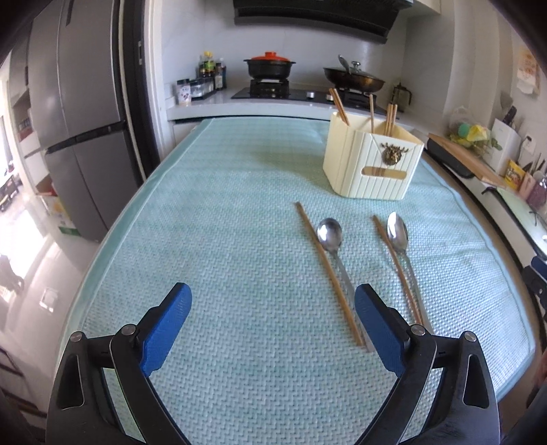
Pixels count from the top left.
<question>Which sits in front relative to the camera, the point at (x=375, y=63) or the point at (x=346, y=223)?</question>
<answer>The point at (x=346, y=223).</answer>
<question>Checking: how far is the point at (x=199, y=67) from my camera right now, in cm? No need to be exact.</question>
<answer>85 centimeters.</answer>
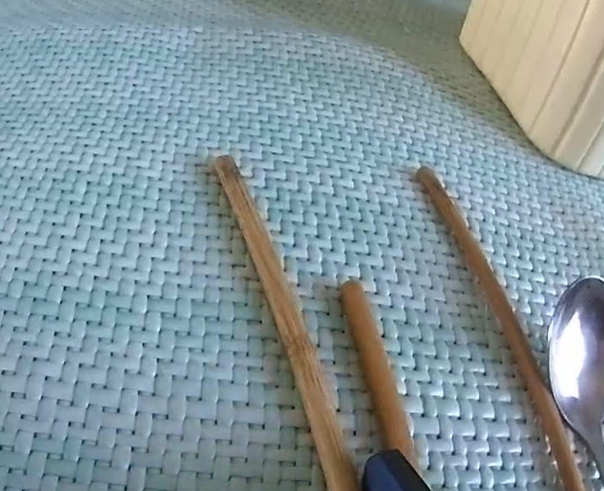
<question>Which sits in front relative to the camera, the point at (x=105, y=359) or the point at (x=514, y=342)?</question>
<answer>The point at (x=105, y=359).</answer>
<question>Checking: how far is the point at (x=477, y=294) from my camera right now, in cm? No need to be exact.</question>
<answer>16 centimeters.</answer>
